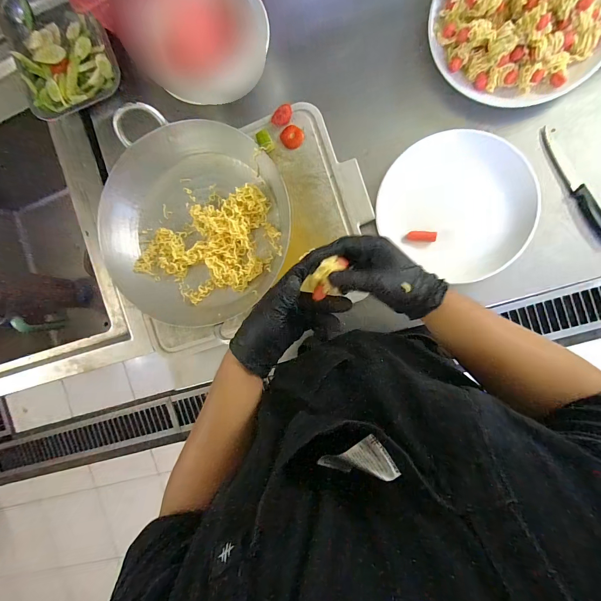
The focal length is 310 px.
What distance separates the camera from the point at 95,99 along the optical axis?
60.5 cm

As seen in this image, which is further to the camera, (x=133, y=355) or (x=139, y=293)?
(x=133, y=355)

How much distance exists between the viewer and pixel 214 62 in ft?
1.66

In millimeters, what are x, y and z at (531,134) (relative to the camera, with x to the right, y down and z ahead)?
(363, -262, 485)

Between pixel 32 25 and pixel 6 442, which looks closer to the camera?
pixel 32 25

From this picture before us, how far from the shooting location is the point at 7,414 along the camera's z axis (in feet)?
5.97

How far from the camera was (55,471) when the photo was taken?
185.3cm

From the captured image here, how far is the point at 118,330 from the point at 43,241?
705 mm

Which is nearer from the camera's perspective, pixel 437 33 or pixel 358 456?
pixel 358 456

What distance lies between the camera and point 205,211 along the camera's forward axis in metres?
0.53

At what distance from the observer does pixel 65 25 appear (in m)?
0.59

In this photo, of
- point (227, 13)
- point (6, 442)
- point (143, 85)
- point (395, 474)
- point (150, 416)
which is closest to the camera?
point (395, 474)

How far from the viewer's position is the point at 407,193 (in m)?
0.49

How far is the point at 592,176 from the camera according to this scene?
1.532 ft

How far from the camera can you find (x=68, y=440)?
195.1 centimetres

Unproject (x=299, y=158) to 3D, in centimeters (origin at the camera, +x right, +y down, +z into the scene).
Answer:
(-0.1, -23.9, 52.2)

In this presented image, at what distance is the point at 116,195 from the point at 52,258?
769 mm

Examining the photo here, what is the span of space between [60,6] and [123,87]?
0.599ft

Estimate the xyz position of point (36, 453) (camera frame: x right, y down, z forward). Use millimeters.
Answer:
(-1730, 1008, 2027)

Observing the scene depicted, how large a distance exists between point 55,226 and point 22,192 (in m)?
0.14

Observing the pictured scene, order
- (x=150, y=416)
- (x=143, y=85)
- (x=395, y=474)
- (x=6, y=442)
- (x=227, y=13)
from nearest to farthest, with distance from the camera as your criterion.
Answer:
(x=395, y=474) → (x=227, y=13) → (x=143, y=85) → (x=150, y=416) → (x=6, y=442)

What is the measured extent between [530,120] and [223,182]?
51.1 centimetres

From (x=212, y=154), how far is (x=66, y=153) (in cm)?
34.6
